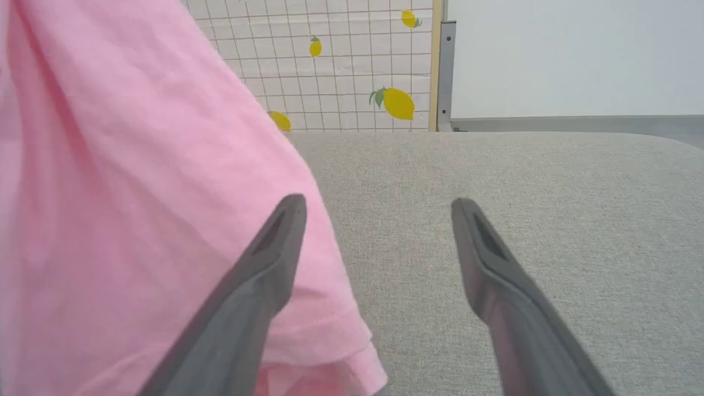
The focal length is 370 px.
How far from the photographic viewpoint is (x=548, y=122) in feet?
3.71

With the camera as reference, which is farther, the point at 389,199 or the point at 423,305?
the point at 389,199

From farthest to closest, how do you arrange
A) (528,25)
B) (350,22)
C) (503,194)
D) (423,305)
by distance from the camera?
(528,25), (350,22), (503,194), (423,305)

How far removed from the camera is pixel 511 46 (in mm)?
1014

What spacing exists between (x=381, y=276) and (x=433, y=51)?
74.6 cm

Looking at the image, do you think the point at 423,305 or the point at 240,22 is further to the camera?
the point at 240,22

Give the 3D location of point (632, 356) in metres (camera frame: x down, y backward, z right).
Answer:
(0.095, -0.217, 0.168)

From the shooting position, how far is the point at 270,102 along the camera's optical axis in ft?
3.34

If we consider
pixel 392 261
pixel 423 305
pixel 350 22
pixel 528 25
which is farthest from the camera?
pixel 528 25

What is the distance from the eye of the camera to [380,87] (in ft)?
3.12

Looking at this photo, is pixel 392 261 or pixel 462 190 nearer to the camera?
pixel 392 261

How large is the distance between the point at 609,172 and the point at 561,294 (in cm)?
19.3

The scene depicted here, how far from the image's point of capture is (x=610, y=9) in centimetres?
92.0

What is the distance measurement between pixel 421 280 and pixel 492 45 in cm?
96.6

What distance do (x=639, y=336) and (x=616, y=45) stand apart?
42.03 inches

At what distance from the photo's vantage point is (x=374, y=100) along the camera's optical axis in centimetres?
97.3

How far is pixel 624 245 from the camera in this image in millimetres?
285

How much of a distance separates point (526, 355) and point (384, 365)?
179 millimetres

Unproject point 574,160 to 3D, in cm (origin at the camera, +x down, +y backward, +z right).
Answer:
(-4.1, -39.6, 24.7)

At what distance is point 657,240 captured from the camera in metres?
0.29

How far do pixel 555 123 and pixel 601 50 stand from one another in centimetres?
23.9

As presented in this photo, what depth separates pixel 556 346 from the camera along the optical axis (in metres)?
0.06

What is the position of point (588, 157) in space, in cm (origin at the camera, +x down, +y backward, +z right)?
(-4.5, -40.0, 26.5)
